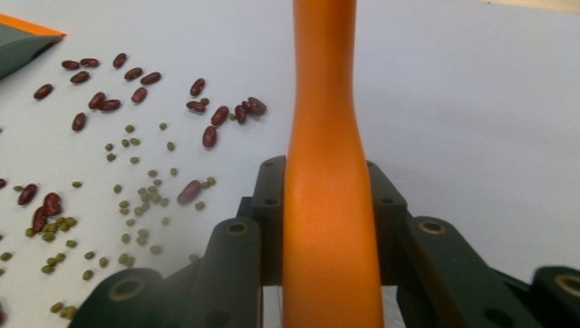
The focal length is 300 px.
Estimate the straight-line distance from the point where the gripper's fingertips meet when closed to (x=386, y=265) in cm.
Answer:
4.3

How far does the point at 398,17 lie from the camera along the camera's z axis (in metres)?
0.23

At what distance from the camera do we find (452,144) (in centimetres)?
17.2

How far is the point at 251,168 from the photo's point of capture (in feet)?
0.59

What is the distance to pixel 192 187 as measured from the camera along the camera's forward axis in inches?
6.97

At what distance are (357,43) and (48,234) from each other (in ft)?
0.78

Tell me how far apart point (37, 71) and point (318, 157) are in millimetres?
296

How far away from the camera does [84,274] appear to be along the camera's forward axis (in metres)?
0.16

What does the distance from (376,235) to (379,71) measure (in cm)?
15.9

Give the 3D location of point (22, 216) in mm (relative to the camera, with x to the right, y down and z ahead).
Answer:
(-165, 33, 183)

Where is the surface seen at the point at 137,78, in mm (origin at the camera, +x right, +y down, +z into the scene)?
(-121, -68, 236)

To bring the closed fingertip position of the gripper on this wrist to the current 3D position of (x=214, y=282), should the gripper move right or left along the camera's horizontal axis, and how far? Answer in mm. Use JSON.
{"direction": "left", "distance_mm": 23}

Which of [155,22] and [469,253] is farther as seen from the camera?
[155,22]

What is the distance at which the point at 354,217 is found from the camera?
0.07m

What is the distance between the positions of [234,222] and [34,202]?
0.18 metres

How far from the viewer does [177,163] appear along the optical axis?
0.618ft

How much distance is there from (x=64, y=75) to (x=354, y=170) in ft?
0.91

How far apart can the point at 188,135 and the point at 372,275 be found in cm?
16.4

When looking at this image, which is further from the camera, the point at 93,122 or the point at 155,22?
the point at 155,22

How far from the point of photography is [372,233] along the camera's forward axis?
2.91 inches

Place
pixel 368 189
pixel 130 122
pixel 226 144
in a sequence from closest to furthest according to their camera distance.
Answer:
1. pixel 368 189
2. pixel 226 144
3. pixel 130 122

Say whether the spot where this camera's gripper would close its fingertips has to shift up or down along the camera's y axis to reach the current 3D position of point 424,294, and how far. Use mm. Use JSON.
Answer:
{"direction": "down", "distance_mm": 21}

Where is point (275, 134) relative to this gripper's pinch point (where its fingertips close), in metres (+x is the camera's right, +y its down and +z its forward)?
(-0.018, -0.025, 0.078)

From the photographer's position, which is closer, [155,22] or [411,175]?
[411,175]

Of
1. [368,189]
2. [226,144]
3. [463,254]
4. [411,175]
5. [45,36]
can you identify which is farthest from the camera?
[45,36]

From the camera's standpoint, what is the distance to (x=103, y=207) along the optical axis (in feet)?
0.59

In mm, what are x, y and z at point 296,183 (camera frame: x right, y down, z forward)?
(2, 6, 82)
